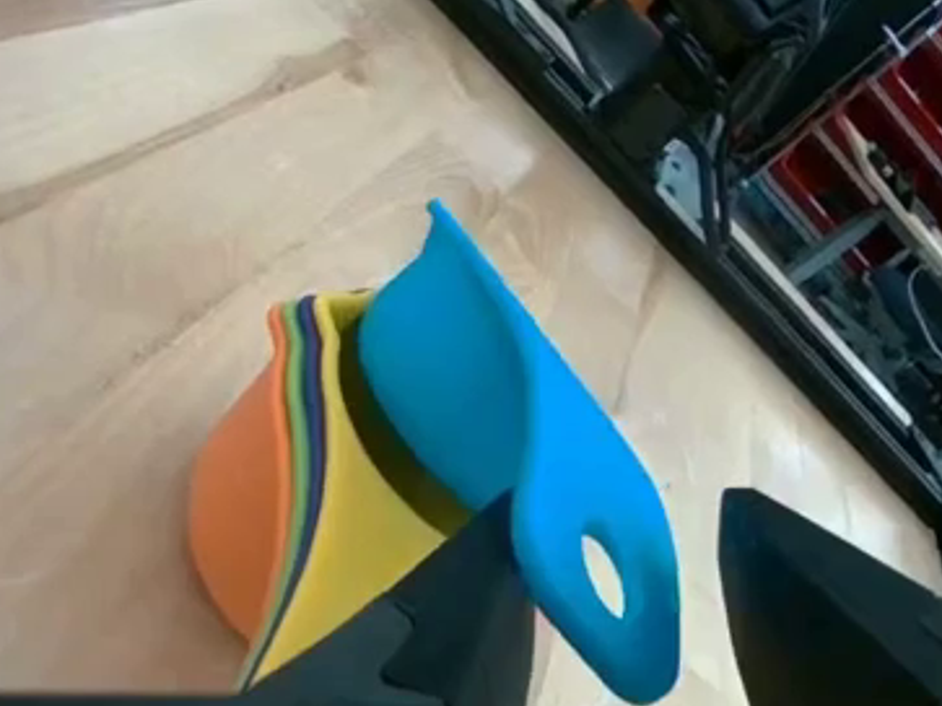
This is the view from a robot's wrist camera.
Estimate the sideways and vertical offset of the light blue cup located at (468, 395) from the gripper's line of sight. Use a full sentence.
Getting the TCP in line with the light blue cup located at (468, 395) takes 23 mm left and 5 mm up.
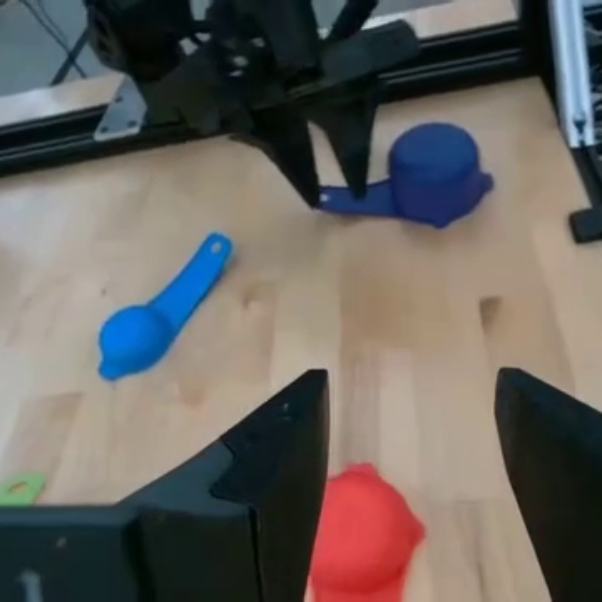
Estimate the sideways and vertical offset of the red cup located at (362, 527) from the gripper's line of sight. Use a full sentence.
Getting the TCP in line with the red cup located at (362, 527) takes 12 mm left and 132 mm down.
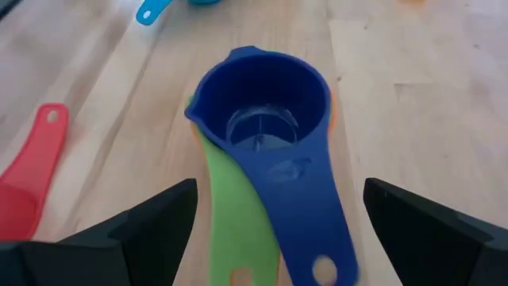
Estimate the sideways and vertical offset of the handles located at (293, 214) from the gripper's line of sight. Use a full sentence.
Getting the TCP in line with the handles located at (293, 214) takes 6 mm right and 11 mm down.
